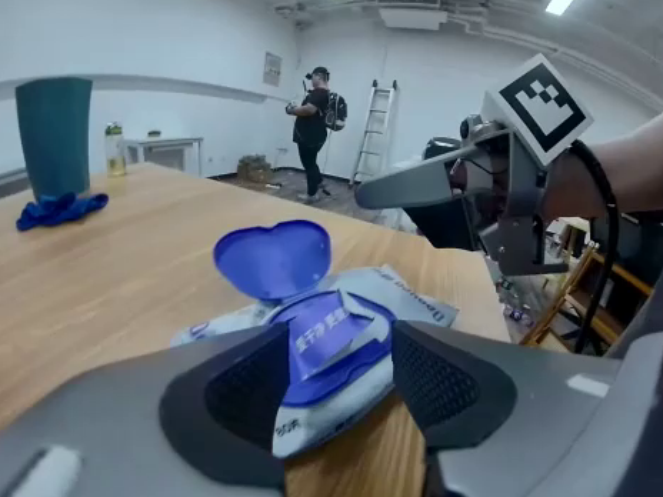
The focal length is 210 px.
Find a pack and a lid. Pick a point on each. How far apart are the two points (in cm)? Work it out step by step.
Pack: at (385, 294), depth ≈ 18.5 cm
Lid: at (272, 256), depth ≈ 18.3 cm
Gap across the image ≈ 10.6 cm
Depth gap = 18.5 - 18.3 = 0.2 cm
Distance = √(gap across the image² + depth gap²) = √(10.6² + 0.2²) = 10.6 cm
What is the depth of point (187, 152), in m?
2.524
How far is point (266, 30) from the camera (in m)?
2.874
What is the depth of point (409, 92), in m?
3.210
